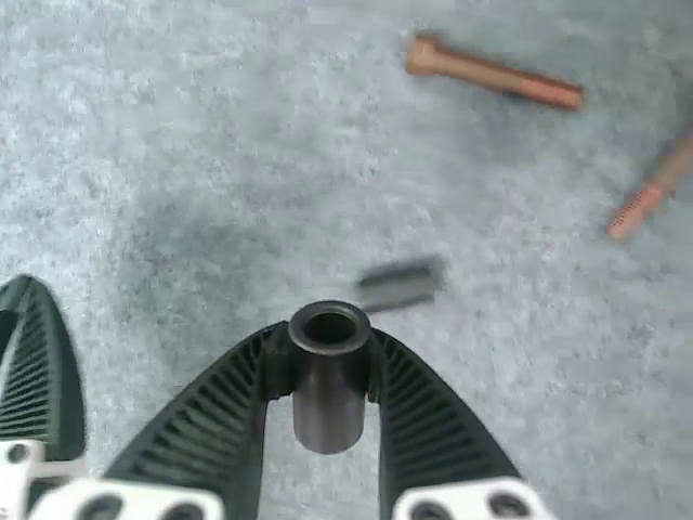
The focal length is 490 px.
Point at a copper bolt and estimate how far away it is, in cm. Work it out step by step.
Position in the image: (427, 59)
Edges: (409, 53), (582, 91)
Apparent size = sqrt((582 - 409)**2 + (91 - 53)**2) = 177 px
Physical size ~ 7.3 cm
Distance = focal length * physical size / apparent size = 490 * 7.3 / 177 = 20.2 cm
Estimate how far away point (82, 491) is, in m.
0.073
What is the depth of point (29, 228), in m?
0.245
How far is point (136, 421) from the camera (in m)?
0.268
